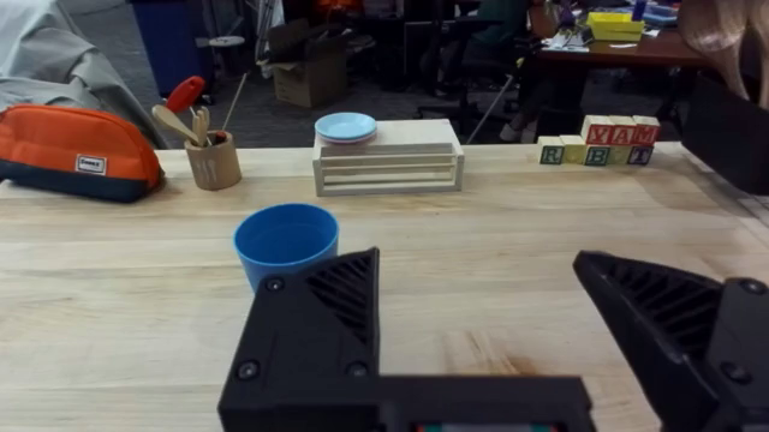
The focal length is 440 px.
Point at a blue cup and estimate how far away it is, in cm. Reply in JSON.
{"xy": [286, 235], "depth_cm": 36.0}
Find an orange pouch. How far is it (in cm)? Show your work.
Position in the image: (76, 151)
Endpoints: (74, 193), (86, 109)
Apparent size = sqrt((86 - 74)^2 + (193 - 109)^2) = 85 px
Real size ≈ 10.6 cm
Depth = focal length * real size / apparent size = 440 * 10.6 / 85 = 54.9 cm
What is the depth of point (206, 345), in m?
0.37
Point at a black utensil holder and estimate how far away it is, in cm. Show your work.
Position in the image: (727, 121)
Endpoints: (713, 168), (751, 103)
Apparent size = sqrt((751 - 713)^2 + (168 - 103)^2) = 75 px
Real size ≈ 8.7 cm
Depth = focal length * real size / apparent size = 440 * 8.7 / 75 = 51.0 cm
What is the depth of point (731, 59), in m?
0.48
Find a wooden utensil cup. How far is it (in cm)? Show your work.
Position in the image: (214, 163)
Endpoints: (192, 167), (237, 157)
Apparent size = sqrt((237 - 192)^2 + (167 - 157)^2) = 46 px
Real size ≈ 5.7 cm
Depth = focal length * real size / apparent size = 440 * 5.7 / 46 = 54.5 cm
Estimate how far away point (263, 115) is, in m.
3.02
